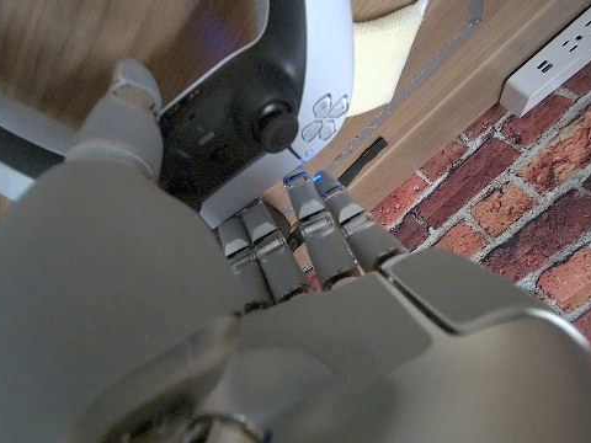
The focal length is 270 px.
(1) What's the range from the camera to the controller at (257, 85)? Tell me briefly.
Solution: Close to 99 mm.
(2) What's the depth of the spot at pixel (584, 291) in this frame? Tell me briefly.
Solution: The depth is 450 mm.
(3) Is it the spot at pixel (584, 122) or the spot at pixel (166, 25) that's farther from the camera? Tell me briefly.
Solution: The spot at pixel (584, 122) is the more distant one.
(4) Find the depth of the spot at pixel (69, 37). Tell me briefly.
Solution: The depth is 131 mm.
